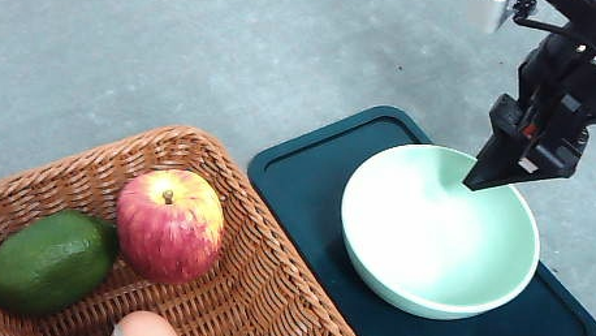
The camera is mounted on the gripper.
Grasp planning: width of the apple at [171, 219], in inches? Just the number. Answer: 2.6
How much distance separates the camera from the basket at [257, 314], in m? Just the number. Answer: 0.409
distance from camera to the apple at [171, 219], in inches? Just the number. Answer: 14.4
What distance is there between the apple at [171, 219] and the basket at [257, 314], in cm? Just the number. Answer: 9.5
